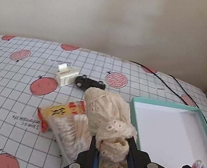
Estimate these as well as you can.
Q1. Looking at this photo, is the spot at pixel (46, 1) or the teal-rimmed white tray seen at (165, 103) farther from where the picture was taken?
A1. The spot at pixel (46, 1)

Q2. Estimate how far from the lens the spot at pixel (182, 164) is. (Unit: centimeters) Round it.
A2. 24 cm

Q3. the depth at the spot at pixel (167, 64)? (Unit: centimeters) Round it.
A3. 56 cm

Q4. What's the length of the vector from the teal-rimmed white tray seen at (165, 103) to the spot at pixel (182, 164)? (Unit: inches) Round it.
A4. 6 in

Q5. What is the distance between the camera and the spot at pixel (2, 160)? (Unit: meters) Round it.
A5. 0.18 m

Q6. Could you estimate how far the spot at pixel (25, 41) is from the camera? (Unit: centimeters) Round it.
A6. 48 cm

